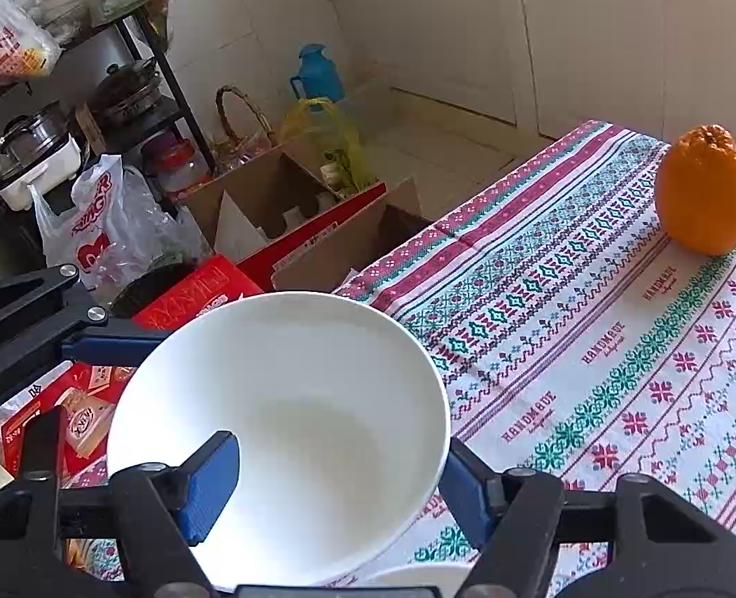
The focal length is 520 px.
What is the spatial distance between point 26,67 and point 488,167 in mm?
1232

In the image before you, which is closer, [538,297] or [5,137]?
[538,297]

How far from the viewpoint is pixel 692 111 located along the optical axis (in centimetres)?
88.1

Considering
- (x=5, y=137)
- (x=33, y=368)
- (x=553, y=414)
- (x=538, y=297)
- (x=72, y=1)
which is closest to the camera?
(x=33, y=368)

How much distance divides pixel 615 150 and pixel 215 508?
0.46 m

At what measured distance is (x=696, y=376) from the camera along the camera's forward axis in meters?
0.27

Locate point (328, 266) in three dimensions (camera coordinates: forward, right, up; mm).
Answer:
(807, -62, 51)

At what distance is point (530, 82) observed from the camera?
1230mm

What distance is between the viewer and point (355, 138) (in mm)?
1306

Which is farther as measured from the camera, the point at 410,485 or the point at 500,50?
the point at 500,50

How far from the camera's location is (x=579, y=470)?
0.25 metres

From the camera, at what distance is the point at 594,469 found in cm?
25.0

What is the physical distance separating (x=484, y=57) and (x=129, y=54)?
1.05 m

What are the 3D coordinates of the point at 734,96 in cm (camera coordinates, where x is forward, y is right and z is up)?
(77.1, 71.3, 39.9)

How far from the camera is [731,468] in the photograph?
22.4 centimetres

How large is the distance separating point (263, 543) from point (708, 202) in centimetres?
33.0

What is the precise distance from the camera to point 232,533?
0.486ft

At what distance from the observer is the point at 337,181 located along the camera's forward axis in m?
1.30

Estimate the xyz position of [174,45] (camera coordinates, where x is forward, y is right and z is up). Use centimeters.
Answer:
(144.0, -60.2, 81.7)

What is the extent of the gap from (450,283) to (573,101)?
1018 millimetres

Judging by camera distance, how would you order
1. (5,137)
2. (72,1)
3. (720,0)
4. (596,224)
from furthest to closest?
(5,137) > (72,1) > (720,0) > (596,224)

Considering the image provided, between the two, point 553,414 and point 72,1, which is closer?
point 553,414

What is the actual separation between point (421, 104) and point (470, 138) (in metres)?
0.22
